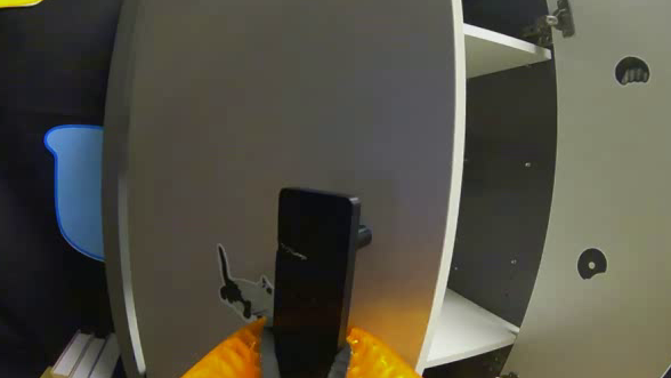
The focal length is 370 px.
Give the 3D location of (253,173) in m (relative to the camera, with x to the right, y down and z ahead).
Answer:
(-0.035, -0.008, 0.156)

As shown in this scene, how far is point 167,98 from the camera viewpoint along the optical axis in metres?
0.168

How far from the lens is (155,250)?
183 mm

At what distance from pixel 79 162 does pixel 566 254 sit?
23.22 inches

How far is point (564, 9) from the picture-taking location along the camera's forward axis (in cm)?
23.5

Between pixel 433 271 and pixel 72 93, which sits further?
pixel 72 93

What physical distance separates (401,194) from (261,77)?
81mm

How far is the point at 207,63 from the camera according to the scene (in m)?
0.157

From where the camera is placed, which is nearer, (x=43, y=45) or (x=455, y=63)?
(x=455, y=63)

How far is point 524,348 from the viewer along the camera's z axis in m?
0.285

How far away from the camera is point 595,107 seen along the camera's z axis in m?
0.233

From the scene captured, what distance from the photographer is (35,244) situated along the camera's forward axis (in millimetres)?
440

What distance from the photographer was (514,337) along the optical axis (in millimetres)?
296

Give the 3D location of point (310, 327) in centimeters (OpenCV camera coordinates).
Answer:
(-0.7, 5.4, 11.8)

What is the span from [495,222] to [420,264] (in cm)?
27.7

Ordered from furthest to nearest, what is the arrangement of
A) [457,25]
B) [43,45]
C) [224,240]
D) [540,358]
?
[43,45]
[540,358]
[224,240]
[457,25]

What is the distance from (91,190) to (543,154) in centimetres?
55.4

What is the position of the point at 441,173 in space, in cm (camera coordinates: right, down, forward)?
(3.7, -0.6, 12.4)

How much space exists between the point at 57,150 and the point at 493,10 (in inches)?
23.36

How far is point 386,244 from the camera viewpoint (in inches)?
5.38

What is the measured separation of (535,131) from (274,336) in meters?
0.305

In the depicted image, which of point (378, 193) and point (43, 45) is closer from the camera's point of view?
point (378, 193)

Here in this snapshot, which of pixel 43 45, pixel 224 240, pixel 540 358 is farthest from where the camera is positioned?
pixel 43 45
